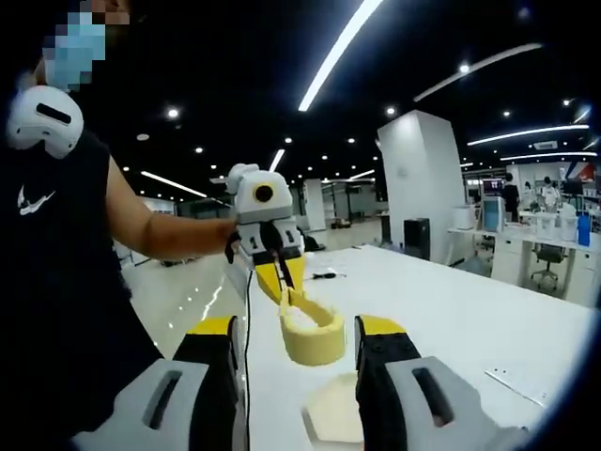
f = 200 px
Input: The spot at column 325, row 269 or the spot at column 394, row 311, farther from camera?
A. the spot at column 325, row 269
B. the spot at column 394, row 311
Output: A
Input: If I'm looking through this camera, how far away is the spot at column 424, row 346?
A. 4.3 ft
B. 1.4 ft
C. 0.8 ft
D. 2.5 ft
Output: B
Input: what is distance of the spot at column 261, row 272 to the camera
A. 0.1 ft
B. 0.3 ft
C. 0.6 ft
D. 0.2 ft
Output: C
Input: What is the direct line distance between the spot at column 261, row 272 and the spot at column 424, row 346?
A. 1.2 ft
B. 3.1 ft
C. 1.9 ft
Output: C
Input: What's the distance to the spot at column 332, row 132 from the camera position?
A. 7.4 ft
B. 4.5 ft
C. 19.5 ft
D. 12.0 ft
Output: D
